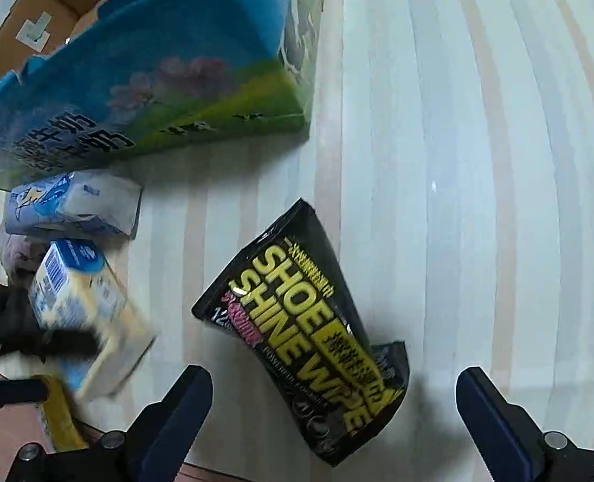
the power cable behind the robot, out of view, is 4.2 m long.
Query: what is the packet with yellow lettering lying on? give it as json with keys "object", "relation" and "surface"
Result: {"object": "packet with yellow lettering", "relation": "on", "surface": "striped surface"}
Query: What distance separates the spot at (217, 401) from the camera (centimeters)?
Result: about 16.3 cm
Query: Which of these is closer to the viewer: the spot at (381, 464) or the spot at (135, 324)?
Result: the spot at (381, 464)
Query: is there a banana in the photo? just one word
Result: no
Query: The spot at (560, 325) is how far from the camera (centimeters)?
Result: about 12.0 cm
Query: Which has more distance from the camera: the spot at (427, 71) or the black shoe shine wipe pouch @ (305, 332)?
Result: the spot at (427, 71)
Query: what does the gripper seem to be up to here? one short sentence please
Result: it looks like the gripper is lining up to pick up the black shoe shine wipe pouch.
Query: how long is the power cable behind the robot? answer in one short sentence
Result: the power cable is 4.2 m long.
